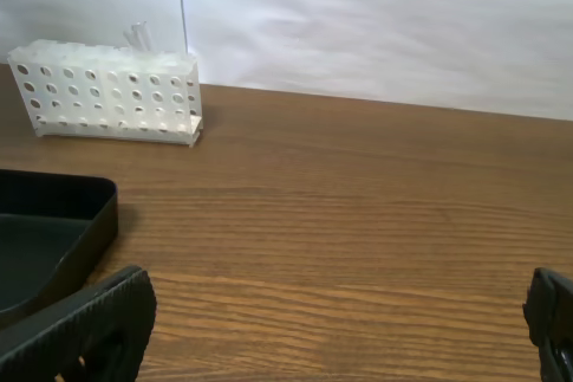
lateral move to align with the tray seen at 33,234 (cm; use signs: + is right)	-25.7
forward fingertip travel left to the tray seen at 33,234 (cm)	17.8
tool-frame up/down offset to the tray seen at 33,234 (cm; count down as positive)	12.3
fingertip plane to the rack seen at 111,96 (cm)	33.9
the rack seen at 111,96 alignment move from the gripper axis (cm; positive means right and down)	-25.8, 5.4
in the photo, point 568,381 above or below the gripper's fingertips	below
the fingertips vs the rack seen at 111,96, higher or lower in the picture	lower
